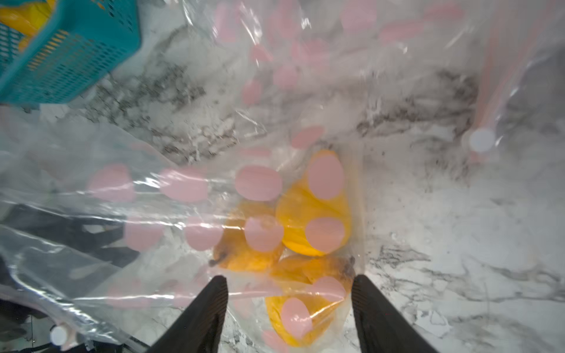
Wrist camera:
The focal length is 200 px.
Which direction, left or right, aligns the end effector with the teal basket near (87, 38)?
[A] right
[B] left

B

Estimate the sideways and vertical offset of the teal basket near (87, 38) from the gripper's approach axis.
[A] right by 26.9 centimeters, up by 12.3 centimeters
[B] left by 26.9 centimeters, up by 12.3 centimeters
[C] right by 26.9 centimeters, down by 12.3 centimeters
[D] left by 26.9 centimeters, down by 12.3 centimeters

B

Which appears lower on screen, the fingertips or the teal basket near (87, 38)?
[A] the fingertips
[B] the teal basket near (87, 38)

A

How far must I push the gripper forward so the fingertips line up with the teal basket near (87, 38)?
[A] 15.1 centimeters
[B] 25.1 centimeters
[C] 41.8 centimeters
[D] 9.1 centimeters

B

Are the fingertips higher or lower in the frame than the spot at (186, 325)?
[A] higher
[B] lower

A

